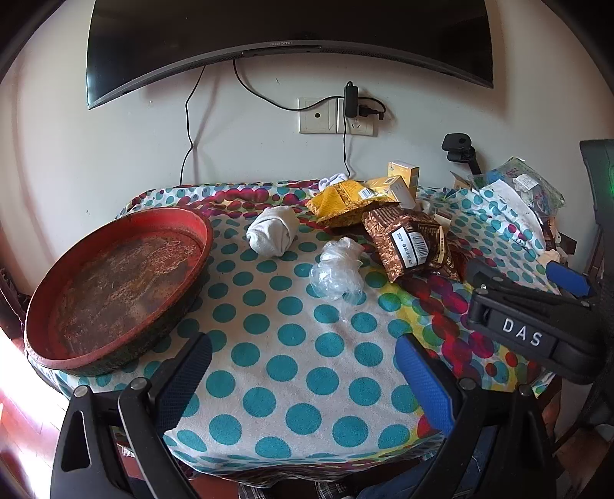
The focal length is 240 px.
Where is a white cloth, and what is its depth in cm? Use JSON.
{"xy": [271, 233], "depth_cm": 26.4}
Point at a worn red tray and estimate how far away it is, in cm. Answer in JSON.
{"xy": [118, 291], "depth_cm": 23.8}
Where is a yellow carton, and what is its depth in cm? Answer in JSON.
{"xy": [410, 172], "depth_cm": 34.7}
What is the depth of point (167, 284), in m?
0.250
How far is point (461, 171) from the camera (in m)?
0.503
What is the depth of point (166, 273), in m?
0.268
